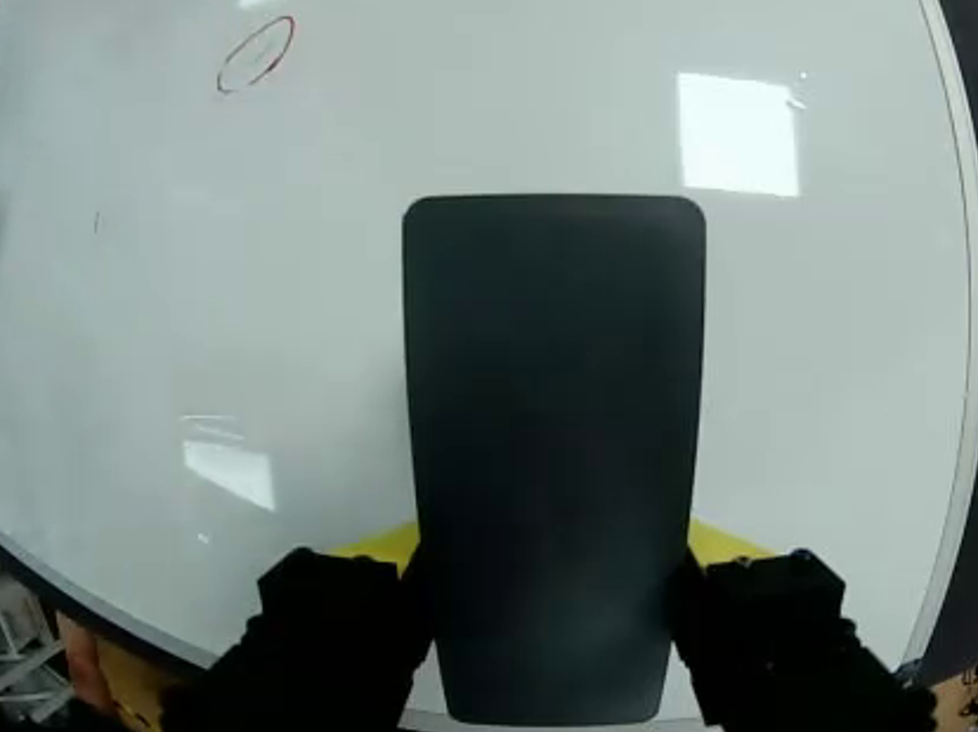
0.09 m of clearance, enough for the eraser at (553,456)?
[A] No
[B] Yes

B

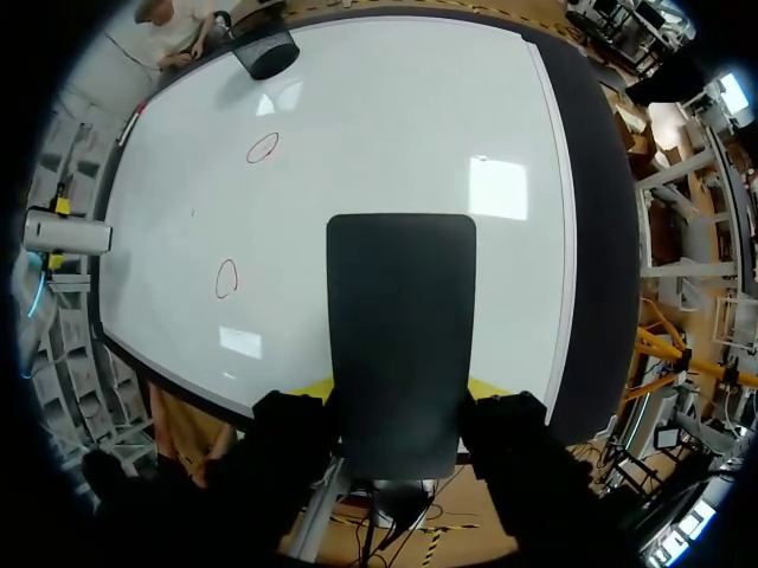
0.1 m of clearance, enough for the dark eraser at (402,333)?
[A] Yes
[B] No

A

